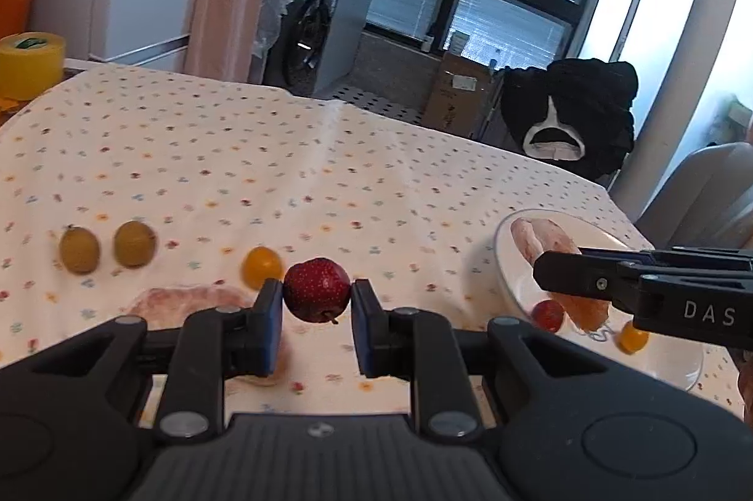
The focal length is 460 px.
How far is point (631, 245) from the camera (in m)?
0.437
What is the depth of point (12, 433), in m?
0.049
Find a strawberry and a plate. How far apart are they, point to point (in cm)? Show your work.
Strawberry: pixel (318, 289), depth ~ 14.9 cm
Plate: pixel (687, 371), depth ~ 23.2 cm
Gap in the image plane ~ 28.9 cm
Depth gap = 23.2 - 14.9 = 8.3 cm
Straight-line distance = sqrt(gap in the image plane**2 + depth gap**2) = sqrt(28.9**2 + 8.3**2) = 30.1 cm
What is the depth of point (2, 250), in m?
0.224
